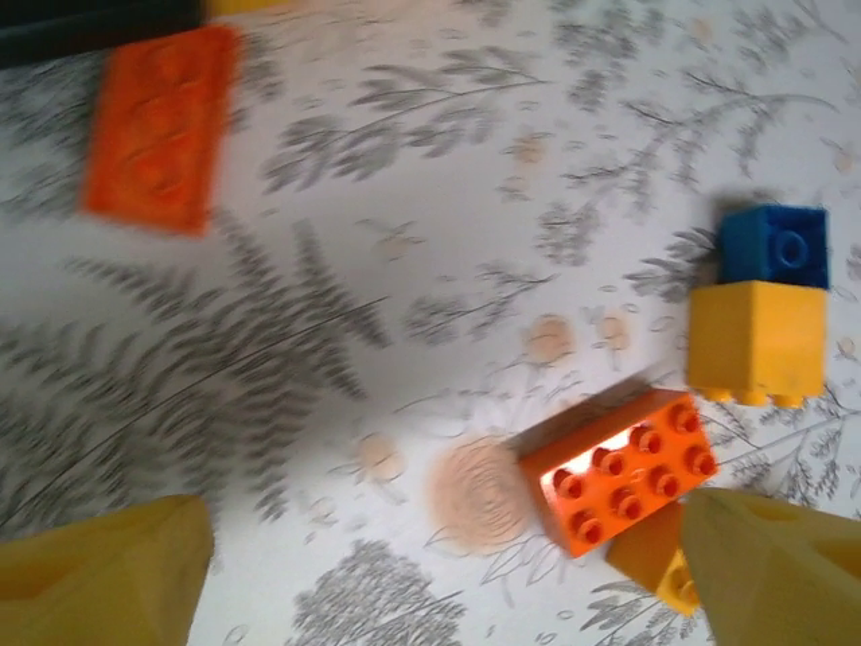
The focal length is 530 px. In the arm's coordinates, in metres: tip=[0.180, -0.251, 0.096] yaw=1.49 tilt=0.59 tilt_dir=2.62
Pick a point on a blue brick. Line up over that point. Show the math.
Blue brick: at (772, 242)
Where the gripper would land: (375, 448)
Offset right in the picture ≈ 0.144 m
Offset up in the picture ≈ 0.070 m
Picture right, in the arm's axes = (cos(yaw), sin(yaw)) = (cos(1.49), sin(1.49)) = (0.081, 0.997)
Picture up, in the arm's axes = (-sin(yaw), cos(yaw)) = (-0.997, 0.081)
Move = offset right × picture right + offset up × picture up = 0.144 × (0.081, 0.997) + 0.070 × (-0.997, 0.081) = (-0.058, 0.149) m
New position = tip + move = (0.180, -0.251) + (-0.058, 0.149) = (0.122, -0.102) m
Distance to move = √((-0.058)² + 0.149²) = 0.160 m
Already lined up (within 0.02 m)? 0.160 ≥ 0.02, so no
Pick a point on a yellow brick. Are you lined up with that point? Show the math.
Yellow brick: at (758, 333)
Where the gripper would land: (375, 448)
Offset right in the picture ≈ 0.125 m
Offset up in the picture ≈ 0.036 m
Picture right, in the arm's axes = (cos(yaw), sin(yaw)) = (cos(1.49), sin(1.49)) = (0.081, 0.997)
Picture up, in the arm's axes = (-sin(yaw), cos(yaw)) = (-0.997, 0.081)
Move = offset right × picture right + offset up × picture up = 0.125 × (0.081, 0.997) + 0.036 × (-0.997, 0.081) = (-0.026, 0.128) m
New position = tip + move = (0.180, -0.251) + (-0.026, 0.128) = (0.154, -0.123) m
Distance to move = √((-0.026)² + 0.128²) = 0.131 m
Lined up (within 0.02 m)? 0.131 ≥ 0.02, so no
